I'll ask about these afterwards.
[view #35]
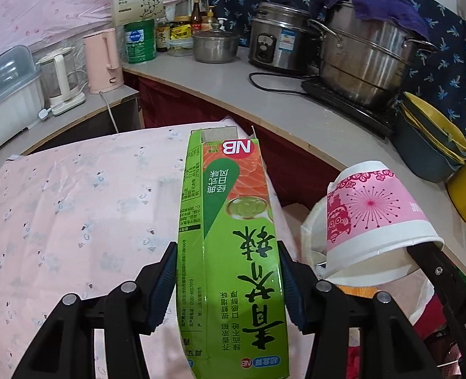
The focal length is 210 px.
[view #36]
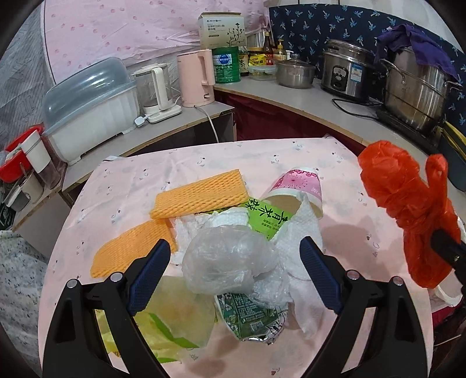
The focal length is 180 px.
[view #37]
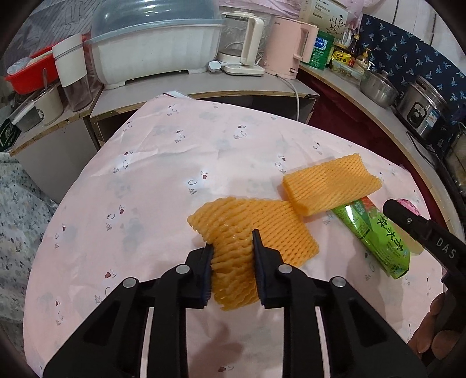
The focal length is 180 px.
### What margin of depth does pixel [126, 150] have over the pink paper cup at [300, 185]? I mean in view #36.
9.7 inches

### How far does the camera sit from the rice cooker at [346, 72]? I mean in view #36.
19.3 inches

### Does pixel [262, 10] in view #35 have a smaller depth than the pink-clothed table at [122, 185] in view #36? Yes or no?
no

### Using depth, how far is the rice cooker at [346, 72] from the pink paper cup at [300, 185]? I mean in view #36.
25.1 inches

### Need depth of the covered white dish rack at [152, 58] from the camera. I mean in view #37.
13.8 inches

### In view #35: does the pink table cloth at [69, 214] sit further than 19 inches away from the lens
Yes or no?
no

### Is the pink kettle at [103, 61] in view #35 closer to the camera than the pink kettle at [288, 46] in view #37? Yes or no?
no

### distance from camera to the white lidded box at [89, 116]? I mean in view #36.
16.5 inches

